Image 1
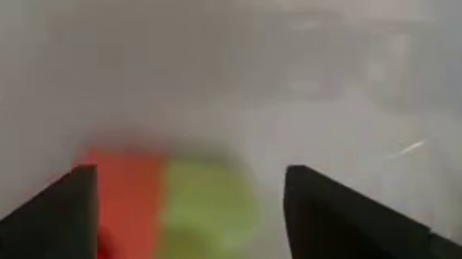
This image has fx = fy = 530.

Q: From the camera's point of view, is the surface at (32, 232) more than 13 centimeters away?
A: no
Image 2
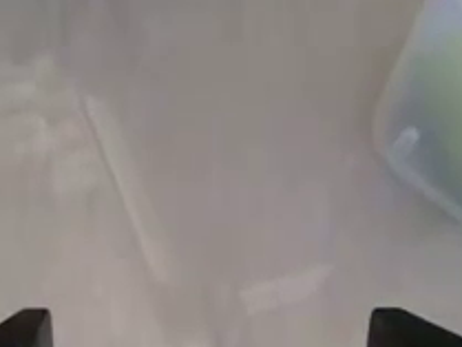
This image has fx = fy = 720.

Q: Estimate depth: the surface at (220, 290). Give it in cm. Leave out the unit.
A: 24.3
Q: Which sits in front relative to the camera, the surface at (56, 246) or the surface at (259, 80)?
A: surface at (56, 246)
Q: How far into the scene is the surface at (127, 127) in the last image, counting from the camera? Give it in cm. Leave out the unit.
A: 26.8
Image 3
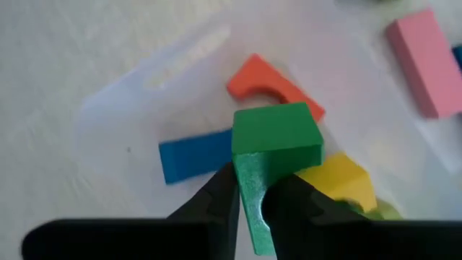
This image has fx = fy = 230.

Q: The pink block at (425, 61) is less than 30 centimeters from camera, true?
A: yes
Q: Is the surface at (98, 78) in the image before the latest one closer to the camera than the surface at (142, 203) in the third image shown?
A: no
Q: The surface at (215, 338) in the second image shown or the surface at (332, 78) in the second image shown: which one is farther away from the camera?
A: surface at (332, 78) in the second image shown
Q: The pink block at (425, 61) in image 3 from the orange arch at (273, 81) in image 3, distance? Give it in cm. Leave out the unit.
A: 10.5
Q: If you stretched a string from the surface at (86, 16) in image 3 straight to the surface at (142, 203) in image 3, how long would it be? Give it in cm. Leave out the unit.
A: 16.7
